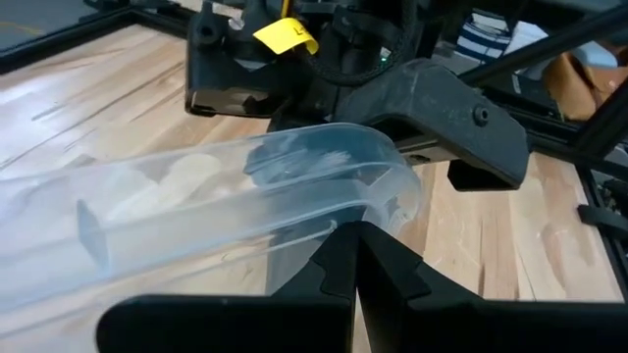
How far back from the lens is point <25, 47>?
17.9 in
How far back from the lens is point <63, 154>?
13.3 in
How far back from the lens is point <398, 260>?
2.9 in
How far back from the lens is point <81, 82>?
17.2 in
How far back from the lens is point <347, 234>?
3.5 in
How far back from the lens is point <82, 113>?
15.4 in
